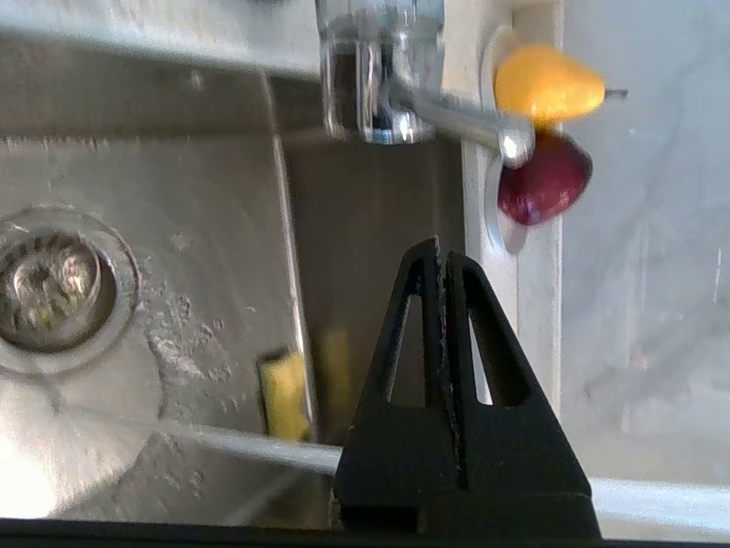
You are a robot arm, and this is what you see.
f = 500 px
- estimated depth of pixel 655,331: 20.1 in
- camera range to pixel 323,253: 21.0 in
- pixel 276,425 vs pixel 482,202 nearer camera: pixel 482,202
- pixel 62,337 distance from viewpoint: 13.4 in
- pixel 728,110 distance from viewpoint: 17.3 in
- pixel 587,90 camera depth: 18.2 in
